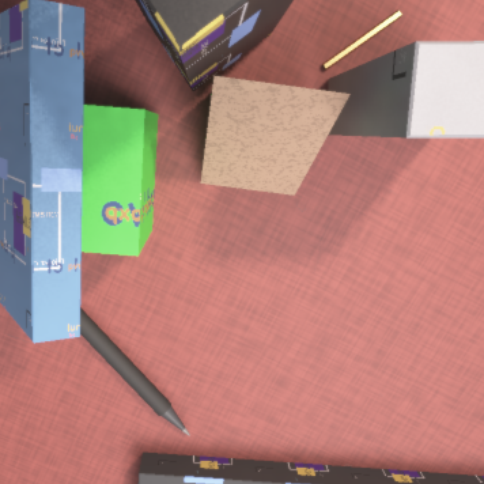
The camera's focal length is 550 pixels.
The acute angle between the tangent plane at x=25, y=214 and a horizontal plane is 56°.
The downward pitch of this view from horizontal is 78°.
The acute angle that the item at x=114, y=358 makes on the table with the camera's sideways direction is 51°.
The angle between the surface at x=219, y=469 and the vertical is 0°.
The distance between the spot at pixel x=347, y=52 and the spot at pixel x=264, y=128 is 7.2 cm.
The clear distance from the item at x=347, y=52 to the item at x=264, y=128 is 1.6 cm.
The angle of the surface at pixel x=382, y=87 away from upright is 0°.
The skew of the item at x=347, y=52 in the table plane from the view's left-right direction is 34°.
